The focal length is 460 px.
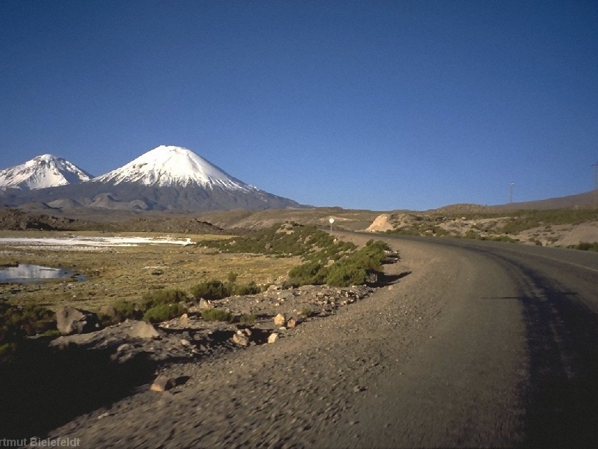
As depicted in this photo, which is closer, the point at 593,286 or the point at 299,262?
the point at 593,286

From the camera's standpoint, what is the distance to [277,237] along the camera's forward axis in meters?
61.5

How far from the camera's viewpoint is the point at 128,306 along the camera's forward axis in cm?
1395

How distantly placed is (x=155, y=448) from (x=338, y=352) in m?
3.76

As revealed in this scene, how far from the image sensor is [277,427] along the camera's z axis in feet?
15.4

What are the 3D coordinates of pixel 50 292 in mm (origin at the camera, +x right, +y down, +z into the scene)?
(-12179, 3342, 22049)

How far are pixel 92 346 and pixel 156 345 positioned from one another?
136 cm

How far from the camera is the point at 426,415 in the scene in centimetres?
478

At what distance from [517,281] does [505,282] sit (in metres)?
0.45

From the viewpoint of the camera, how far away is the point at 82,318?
1158 centimetres

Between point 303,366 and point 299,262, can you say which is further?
point 299,262

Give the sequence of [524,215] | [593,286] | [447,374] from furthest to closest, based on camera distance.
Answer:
[524,215]
[593,286]
[447,374]

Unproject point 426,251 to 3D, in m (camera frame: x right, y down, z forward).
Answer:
(7.69, 1.62, 28.06)

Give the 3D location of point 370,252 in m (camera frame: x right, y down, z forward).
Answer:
(4.15, 1.62, 26.81)

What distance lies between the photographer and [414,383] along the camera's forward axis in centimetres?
581

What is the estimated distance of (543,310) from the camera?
10.2 m

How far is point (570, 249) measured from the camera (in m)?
30.8

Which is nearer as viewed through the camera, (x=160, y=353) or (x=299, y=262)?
(x=160, y=353)

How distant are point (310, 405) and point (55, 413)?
3315mm

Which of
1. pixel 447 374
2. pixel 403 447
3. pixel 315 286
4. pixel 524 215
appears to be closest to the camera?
pixel 403 447

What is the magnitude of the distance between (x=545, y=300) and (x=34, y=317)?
1417cm

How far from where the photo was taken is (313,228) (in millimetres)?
60821

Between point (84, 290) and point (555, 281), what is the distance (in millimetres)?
20491
